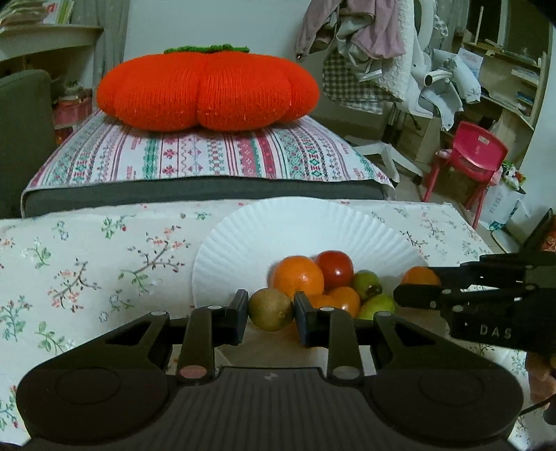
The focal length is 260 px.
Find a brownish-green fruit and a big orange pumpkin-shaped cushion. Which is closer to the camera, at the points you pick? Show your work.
Brownish-green fruit: at (271, 307), depth ≈ 14.4 cm
Big orange pumpkin-shaped cushion: at (226, 91), depth ≈ 26.3 cm
Comparison: 14.4 < 26.3
Answer: brownish-green fruit
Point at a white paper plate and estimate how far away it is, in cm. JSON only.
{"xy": [236, 257], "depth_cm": 21.1}
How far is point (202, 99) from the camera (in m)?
0.26
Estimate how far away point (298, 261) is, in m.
0.20
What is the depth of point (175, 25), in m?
1.15
